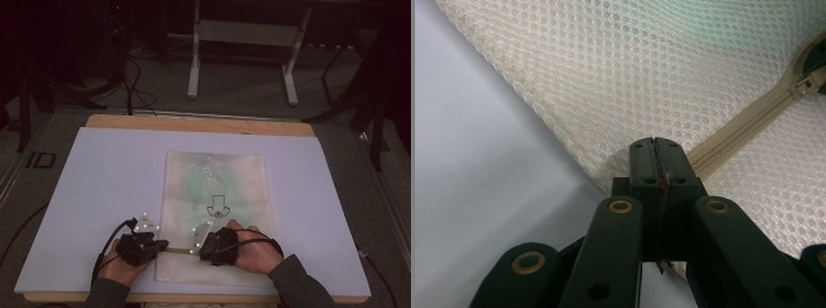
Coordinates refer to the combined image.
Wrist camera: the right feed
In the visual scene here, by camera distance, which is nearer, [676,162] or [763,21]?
[676,162]

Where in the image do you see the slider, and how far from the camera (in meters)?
(804,84), 0.139 meters

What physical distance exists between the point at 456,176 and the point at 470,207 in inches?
0.52

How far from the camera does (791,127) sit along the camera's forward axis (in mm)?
124

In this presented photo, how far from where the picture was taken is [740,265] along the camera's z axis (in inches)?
2.00

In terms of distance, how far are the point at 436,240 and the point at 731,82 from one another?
141mm

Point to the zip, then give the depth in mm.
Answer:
(740,124), 116 mm

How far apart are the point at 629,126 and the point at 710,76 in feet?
0.167

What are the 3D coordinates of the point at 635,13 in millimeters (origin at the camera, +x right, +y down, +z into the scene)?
(7, -69, 137)

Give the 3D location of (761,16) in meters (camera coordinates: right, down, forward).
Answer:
(0.075, -0.074, 0.147)

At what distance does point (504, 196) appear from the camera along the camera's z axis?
0.346ft

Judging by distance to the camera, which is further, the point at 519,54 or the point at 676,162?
the point at 519,54

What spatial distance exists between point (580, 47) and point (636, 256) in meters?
0.104

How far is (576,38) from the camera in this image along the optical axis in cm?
12.9

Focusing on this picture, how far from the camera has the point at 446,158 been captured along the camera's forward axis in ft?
0.351

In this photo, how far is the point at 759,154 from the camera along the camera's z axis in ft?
0.372

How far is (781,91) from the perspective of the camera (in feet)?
0.451

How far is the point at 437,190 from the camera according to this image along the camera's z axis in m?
0.103

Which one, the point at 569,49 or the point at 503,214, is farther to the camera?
the point at 569,49
